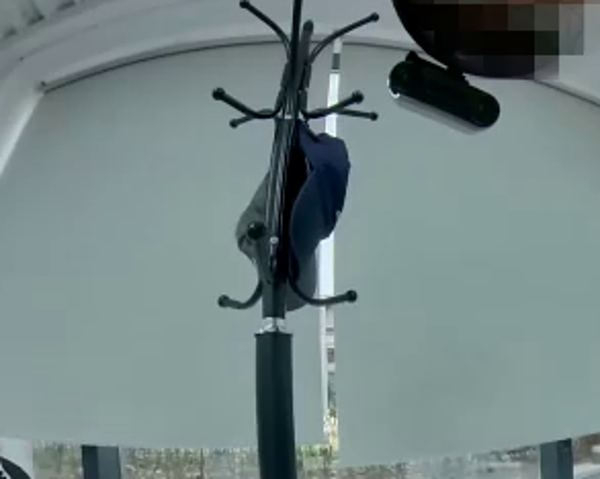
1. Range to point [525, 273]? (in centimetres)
roughly 90.4 centimetres
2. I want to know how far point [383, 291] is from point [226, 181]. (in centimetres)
roughly 68.2 centimetres
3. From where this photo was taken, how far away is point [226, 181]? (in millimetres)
roughly 1184 millimetres
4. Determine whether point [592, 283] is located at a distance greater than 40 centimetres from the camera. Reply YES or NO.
YES
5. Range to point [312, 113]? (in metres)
roughly 0.569 metres
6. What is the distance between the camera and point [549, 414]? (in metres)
roughly 0.662 metres
